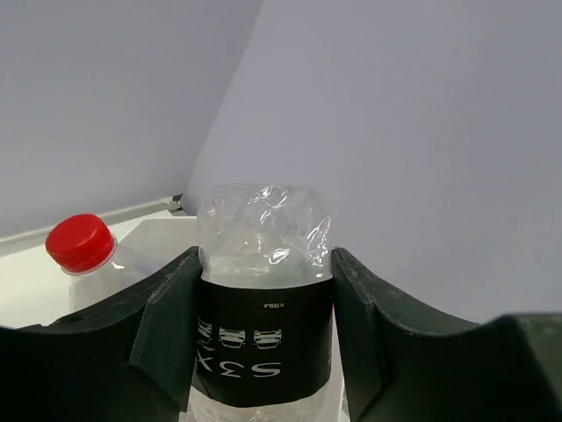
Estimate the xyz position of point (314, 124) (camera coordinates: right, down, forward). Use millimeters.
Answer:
(49, -142, 533)

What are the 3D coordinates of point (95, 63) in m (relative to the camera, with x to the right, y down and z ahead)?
(-0.234, -0.189, 0.423)

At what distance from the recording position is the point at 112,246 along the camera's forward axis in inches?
7.70

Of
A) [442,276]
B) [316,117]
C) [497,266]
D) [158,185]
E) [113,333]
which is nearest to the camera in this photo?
[113,333]

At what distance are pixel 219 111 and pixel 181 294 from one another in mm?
589

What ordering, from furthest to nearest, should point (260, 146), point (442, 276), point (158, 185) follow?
1. point (158, 185)
2. point (260, 146)
3. point (442, 276)

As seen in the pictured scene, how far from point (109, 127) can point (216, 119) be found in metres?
0.202

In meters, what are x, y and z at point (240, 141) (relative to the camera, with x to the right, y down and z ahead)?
(-0.079, -0.137, 0.630)

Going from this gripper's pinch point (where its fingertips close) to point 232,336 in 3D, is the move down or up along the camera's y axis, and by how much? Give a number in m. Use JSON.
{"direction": "down", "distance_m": 0.022}

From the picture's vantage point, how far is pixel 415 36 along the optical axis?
1.364 feet

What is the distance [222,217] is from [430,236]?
406 millimetres

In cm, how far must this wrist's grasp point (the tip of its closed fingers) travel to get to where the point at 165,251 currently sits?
18.1

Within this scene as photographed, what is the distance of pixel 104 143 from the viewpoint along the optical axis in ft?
1.719

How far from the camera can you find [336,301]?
5.01 inches

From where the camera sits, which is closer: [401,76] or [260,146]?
[401,76]

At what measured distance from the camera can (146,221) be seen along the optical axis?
0.936 feet

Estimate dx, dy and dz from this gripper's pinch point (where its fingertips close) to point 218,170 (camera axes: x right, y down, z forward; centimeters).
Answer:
(-12.3, -10.5, 53.2)

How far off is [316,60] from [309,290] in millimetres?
468

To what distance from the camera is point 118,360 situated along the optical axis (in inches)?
2.66

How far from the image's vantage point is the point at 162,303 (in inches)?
3.60

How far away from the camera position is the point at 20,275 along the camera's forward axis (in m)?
0.488

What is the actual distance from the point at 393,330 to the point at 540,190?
41.4cm

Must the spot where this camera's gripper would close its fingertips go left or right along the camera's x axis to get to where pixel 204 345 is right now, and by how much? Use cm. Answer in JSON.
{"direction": "left", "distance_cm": 2.1}

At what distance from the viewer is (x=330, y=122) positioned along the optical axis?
20.29 inches

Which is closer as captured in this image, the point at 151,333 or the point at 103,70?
the point at 151,333

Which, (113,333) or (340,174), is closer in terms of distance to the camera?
(113,333)

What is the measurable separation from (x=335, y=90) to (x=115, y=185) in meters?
0.412
